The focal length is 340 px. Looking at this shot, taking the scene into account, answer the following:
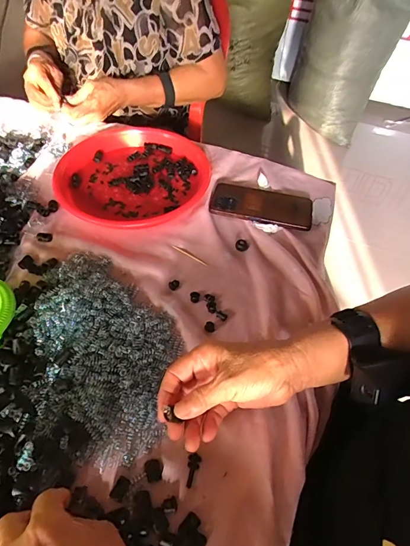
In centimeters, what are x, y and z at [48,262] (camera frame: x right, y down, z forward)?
(-22.0, -1.5, 47.7)

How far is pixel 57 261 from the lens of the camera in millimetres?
482

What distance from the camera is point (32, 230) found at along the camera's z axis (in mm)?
514

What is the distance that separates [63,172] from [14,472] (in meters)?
0.44

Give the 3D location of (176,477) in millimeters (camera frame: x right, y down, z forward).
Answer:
(-28, 201, 333)

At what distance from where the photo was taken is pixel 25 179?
58.8cm

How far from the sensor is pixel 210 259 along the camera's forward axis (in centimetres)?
49.7

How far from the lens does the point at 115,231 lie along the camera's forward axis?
20.27 inches

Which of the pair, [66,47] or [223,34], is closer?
[66,47]

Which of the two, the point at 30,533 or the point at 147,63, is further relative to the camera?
the point at 147,63

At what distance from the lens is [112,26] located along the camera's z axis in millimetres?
684

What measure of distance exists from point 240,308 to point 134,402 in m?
0.18

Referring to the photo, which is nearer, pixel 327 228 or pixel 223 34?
pixel 327 228

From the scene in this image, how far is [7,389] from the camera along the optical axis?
1.140ft

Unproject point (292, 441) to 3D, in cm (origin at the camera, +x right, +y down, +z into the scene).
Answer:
(8.7, 16.7, 33.6)

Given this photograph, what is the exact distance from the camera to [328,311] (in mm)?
442

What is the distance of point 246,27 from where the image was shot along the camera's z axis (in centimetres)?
144.9

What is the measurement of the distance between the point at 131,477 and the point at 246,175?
1.620 ft

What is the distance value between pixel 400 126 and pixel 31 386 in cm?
204.4

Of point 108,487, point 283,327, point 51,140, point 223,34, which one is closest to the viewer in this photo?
point 108,487

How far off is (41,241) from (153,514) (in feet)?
1.25

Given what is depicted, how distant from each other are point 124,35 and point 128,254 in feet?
1.63

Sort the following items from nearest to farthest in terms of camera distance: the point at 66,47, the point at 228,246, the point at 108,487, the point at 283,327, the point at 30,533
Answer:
the point at 30,533
the point at 108,487
the point at 283,327
the point at 228,246
the point at 66,47
